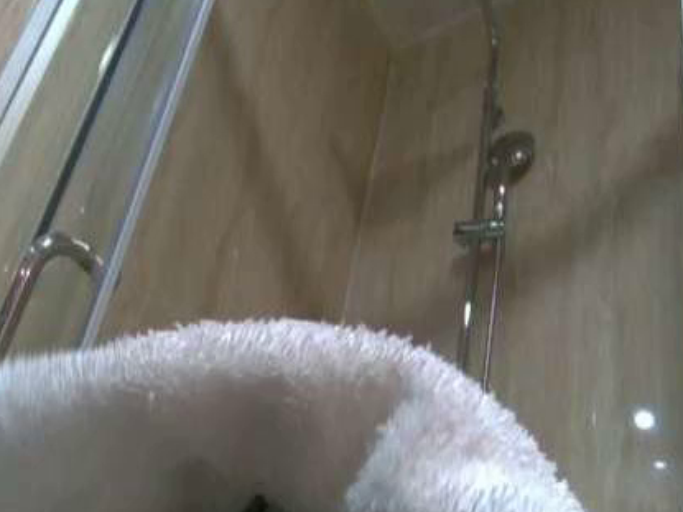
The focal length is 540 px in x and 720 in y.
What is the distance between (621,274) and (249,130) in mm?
793

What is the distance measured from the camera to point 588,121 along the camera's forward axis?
4.043 feet

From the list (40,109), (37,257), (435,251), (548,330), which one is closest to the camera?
(37,257)

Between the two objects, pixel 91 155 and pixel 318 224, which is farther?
pixel 318 224

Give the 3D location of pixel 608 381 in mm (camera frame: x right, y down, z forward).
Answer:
(467, 165, 953)

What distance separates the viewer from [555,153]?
49.01 inches

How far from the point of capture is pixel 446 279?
4.154ft

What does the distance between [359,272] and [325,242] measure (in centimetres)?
12.5

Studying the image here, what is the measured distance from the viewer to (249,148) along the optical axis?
121.7 cm

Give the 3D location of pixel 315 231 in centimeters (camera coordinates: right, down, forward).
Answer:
(-6.6, -4.7, 136.6)

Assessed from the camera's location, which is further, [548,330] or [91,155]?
[548,330]

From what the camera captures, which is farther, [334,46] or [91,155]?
[334,46]

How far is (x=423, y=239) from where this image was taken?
136.5cm

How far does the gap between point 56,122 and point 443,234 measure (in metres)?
0.866

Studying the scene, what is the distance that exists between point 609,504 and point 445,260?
55.0 cm

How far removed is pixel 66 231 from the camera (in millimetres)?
437

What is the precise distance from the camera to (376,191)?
1.551m

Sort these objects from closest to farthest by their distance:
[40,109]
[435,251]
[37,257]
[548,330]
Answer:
[37,257], [40,109], [548,330], [435,251]

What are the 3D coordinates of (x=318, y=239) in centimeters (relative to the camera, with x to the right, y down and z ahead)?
(-5.8, -3.2, 137.5)

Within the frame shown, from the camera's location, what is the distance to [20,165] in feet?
2.536

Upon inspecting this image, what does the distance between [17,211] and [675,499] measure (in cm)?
103.3

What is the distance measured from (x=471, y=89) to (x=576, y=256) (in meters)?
0.530

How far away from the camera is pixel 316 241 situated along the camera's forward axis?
4.486ft
